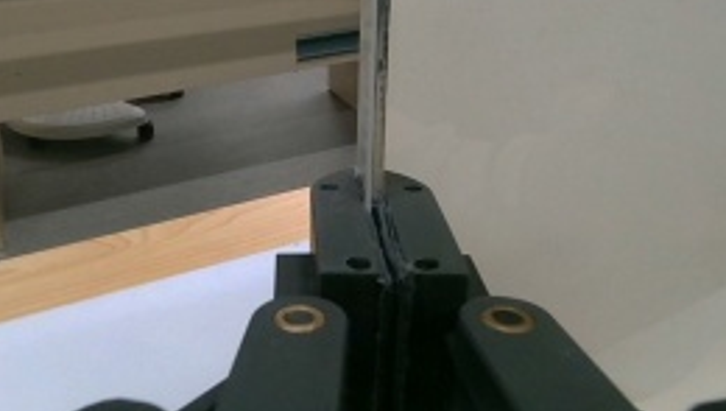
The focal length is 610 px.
Need the closer of the spot at 146,20 and the spot at 96,275 to the camera.
a. the spot at 146,20 b. the spot at 96,275
Answer: b
Distance from the spot at 96,275 to the spot at 624,334?
a. 0.17 m b. 0.08 m c. 0.35 m
Answer: c
Camera-to-spot at 15,188 range?
a. 1.57 m b. 0.84 m
Answer: a
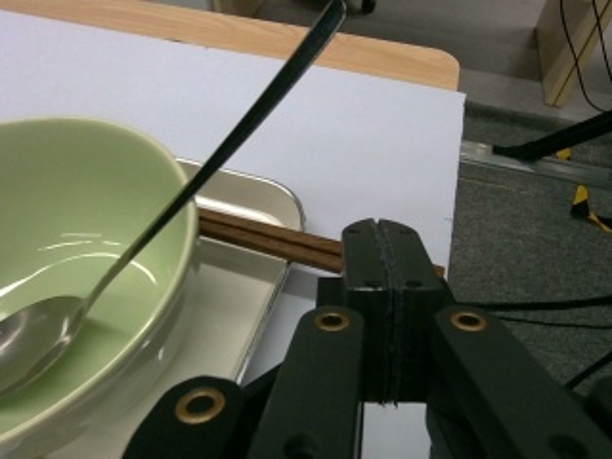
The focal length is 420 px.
Need the closer of the spot at 253,324 and the spot at 431,301 to the camera.
a. the spot at 431,301 b. the spot at 253,324
Answer: a
Distance from the spot at 276,259 to the spot at 503,138?
a. 0.64 m b. 2.28 m c. 1.21 m d. 4.31 m
Answer: c
Camera-to-spot at 276,259 range?
a. 0.41 m b. 0.20 m
Answer: b
